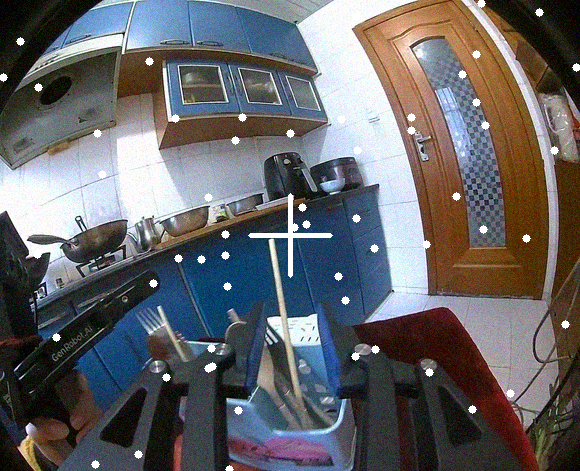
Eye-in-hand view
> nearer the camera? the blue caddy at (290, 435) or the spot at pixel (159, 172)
the blue caddy at (290, 435)
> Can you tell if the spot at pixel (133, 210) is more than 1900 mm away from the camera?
no
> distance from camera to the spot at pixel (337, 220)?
1105 mm
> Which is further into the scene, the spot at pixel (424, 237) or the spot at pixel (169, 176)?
the spot at pixel (424, 237)
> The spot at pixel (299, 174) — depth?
1150 mm
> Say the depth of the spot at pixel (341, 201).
1127 mm
